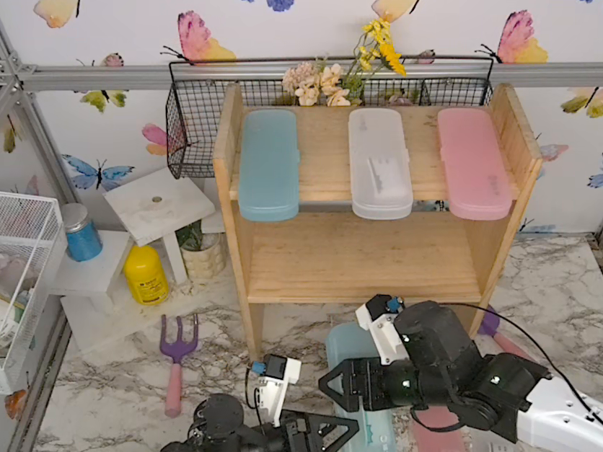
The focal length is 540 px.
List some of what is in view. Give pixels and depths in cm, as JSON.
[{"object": "wooden two-tier shelf", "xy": [300, 259], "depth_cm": 91.0}, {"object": "black wire basket", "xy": [192, 106], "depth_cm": 97.8}, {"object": "blue tin can", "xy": [84, 240], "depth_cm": 95.3}, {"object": "yellow bottle", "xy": [148, 279], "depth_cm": 103.7}, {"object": "artificial flower bunch", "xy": [321, 83], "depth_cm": 82.5}, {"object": "white step block", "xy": [99, 316], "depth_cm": 108.0}]
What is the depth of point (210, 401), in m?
0.63
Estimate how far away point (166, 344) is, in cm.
105.4
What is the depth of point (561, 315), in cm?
110.1
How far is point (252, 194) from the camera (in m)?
0.69
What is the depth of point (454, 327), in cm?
59.1
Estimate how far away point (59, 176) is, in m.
1.11
